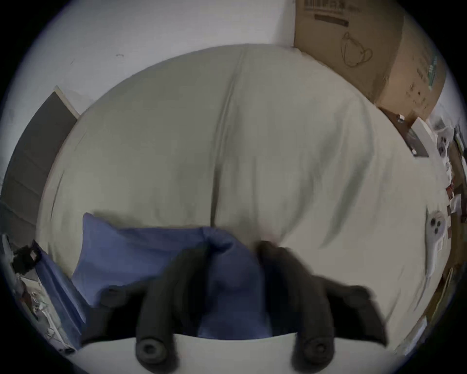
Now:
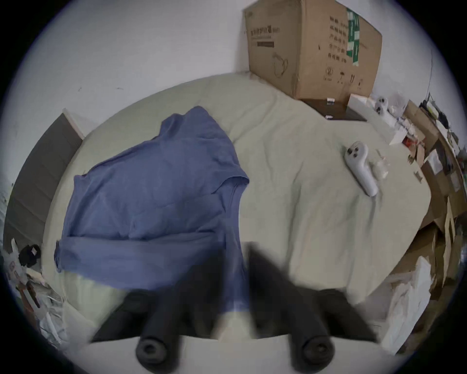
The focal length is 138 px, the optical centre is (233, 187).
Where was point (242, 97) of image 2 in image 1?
[315, 81]
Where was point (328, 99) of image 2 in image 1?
[400, 116]
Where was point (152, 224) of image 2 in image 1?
out of view
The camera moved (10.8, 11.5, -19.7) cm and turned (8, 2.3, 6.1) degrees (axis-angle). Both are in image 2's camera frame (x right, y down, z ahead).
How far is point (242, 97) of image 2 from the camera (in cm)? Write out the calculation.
Same point in image 1: (315, 81)
Lens distortion: too large to triangulate
Depth ≈ 43.8 cm
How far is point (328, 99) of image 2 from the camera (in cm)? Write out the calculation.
Same point in image 1: (400, 116)
Lens distortion: too large to triangulate
Depth ≈ 42.1 cm
